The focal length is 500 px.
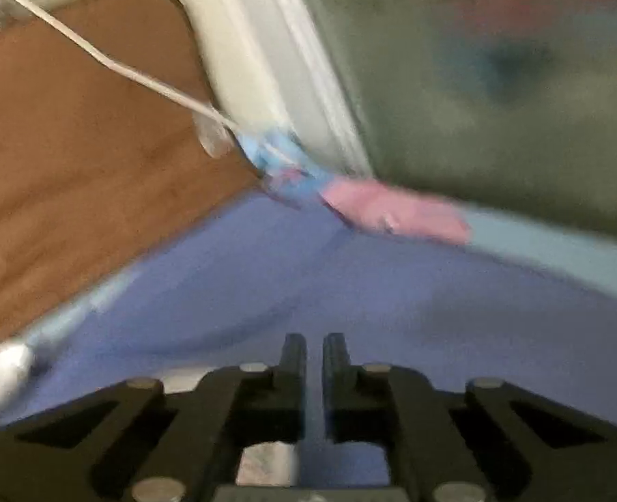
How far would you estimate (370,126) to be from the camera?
0.589 metres

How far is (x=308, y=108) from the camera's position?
1.991 ft

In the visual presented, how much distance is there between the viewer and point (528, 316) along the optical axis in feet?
0.657

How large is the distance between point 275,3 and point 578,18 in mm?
365

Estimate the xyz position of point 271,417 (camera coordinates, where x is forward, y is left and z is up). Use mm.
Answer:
(91, 7, -31)

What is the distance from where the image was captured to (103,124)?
51.0 cm

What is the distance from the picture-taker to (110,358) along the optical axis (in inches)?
11.52

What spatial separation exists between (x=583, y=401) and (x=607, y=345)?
28mm

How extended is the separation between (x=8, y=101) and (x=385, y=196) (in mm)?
398

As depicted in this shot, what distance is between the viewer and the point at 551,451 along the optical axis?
6.2cm

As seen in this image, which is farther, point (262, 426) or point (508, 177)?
point (508, 177)

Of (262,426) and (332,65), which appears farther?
(332,65)

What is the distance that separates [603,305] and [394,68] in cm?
37.8

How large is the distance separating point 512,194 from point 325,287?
278 mm

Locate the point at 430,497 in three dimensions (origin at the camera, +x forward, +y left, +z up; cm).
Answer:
(5.6, -1.5, -3.0)

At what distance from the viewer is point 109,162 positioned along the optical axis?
0.522m

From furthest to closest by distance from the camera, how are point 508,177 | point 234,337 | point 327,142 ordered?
point 327,142 > point 508,177 > point 234,337

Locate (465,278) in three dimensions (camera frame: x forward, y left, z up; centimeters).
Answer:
(23.8, -7.6, -1.4)

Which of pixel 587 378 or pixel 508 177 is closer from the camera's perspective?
pixel 587 378

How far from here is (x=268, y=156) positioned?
23.21 inches

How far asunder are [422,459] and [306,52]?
1.858 feet

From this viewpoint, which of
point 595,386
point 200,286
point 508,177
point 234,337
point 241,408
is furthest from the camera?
point 508,177

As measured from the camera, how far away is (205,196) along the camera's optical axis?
55.4 cm
